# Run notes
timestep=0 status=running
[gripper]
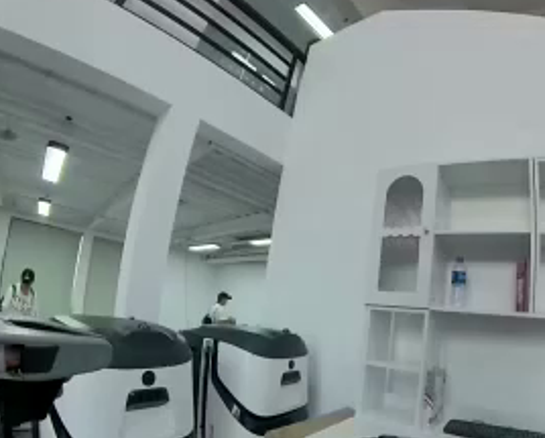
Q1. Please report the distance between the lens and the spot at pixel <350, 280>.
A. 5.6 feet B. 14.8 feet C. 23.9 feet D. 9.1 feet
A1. A.

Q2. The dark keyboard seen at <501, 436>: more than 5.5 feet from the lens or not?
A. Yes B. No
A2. B.

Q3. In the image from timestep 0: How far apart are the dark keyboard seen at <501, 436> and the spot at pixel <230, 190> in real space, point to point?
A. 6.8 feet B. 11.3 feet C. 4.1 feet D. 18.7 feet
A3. B.

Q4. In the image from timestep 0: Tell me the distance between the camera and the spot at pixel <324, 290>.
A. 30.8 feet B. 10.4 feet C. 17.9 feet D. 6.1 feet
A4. D.

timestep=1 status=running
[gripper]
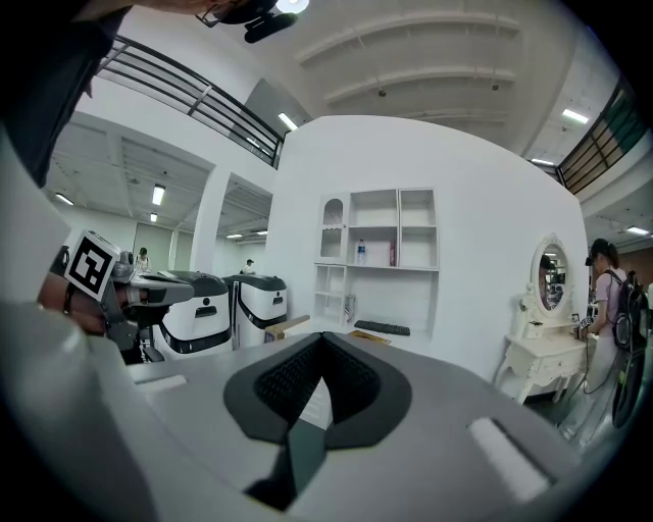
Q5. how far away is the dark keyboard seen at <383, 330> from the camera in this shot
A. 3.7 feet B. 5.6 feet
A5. A.

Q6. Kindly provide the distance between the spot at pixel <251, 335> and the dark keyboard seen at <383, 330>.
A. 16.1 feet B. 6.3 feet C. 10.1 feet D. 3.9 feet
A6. D.

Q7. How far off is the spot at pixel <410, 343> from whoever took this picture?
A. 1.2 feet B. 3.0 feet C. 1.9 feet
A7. B.

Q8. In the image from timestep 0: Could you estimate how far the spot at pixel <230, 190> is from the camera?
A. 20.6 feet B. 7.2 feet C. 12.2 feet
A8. C.

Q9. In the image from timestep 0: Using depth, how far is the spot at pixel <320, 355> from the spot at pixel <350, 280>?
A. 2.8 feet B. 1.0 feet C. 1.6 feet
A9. C.

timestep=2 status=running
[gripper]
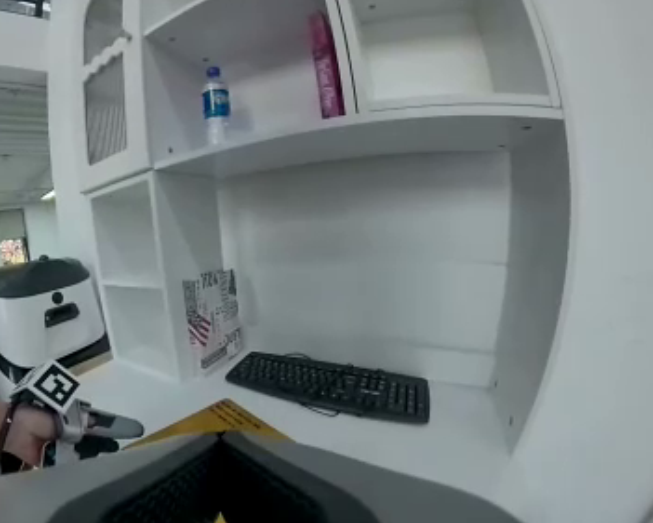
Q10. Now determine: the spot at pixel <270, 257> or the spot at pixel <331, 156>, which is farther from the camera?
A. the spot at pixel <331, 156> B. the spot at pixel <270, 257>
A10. B.

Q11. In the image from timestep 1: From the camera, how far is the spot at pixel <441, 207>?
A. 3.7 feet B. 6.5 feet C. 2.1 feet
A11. A.

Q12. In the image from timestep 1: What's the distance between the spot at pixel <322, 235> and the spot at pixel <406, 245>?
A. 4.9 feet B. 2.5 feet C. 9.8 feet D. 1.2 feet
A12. B.

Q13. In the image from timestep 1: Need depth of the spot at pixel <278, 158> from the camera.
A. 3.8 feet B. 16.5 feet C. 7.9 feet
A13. C.

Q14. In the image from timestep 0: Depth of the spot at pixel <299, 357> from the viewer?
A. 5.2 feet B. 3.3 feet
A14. A.

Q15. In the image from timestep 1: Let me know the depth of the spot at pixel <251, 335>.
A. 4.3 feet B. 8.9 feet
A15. A.

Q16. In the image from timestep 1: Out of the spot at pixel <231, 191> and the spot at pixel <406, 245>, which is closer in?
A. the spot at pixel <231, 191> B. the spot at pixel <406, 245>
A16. B.

